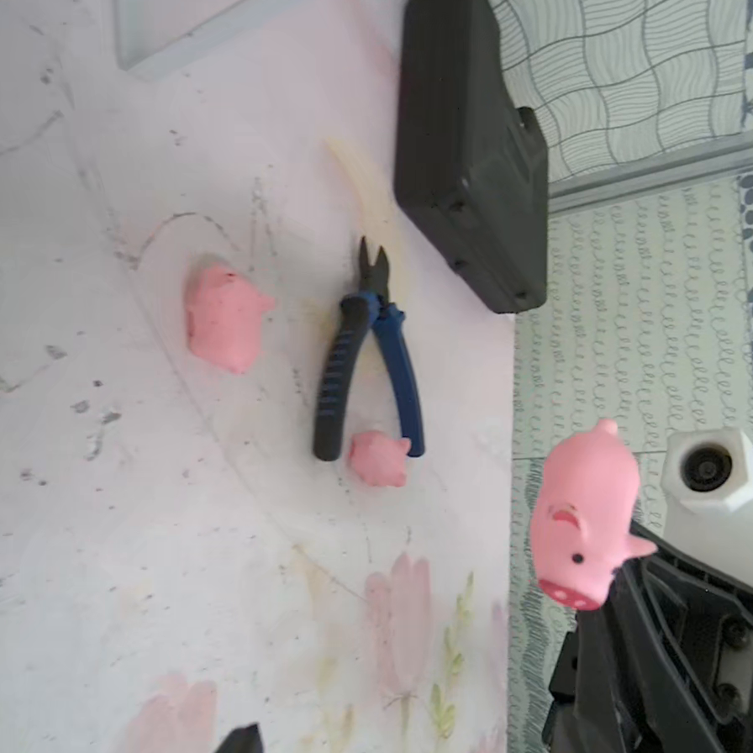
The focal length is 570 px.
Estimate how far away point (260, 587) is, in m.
0.297
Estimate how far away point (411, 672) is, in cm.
43.6
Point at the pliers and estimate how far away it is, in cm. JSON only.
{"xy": [364, 310], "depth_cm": 36.6}
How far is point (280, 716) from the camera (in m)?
0.305
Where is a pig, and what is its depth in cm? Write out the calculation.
Location: (582, 541)
Edges: (530, 529), (632, 506)
Size in the image = sqrt((632 - 530)^2 + (529 - 506)^2) = 105 px
Physical size: about 2.8 cm
Depth = focal length * physical size / size in the image = 570 * 2.8 / 105 = 15.2 cm
